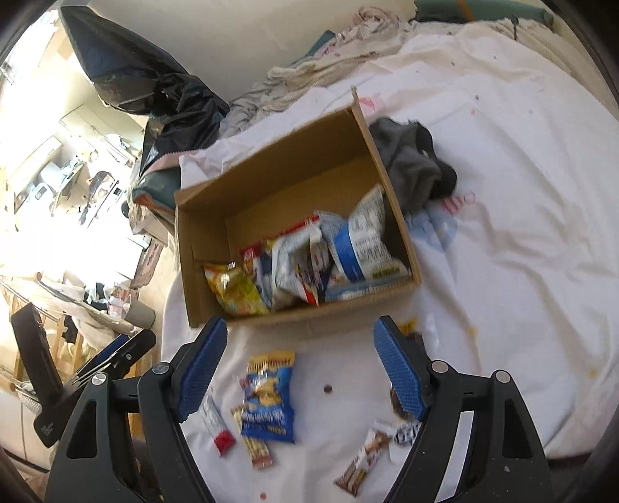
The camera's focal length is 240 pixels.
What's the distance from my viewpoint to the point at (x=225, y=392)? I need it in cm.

~30.6 centimeters.

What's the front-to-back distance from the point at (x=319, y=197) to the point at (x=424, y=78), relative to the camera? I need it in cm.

~6.4 centimeters.

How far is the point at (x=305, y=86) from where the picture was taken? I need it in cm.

~73.3 centimeters.

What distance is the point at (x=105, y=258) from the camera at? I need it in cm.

~199.6 centimeters.

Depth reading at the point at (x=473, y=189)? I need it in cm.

~23.7 centimeters.

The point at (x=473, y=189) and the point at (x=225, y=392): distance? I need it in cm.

~44.8 centimeters.

